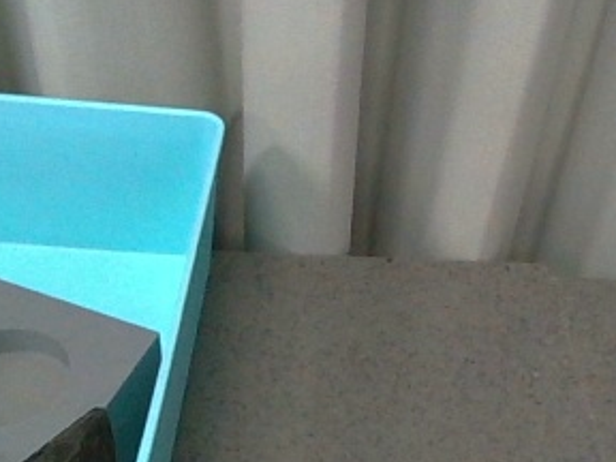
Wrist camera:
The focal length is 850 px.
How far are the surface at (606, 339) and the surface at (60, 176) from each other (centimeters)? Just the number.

33.2

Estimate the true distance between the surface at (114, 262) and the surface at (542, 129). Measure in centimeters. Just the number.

27.3

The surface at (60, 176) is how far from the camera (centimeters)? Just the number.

49.5

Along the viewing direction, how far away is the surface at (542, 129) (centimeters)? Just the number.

52.1

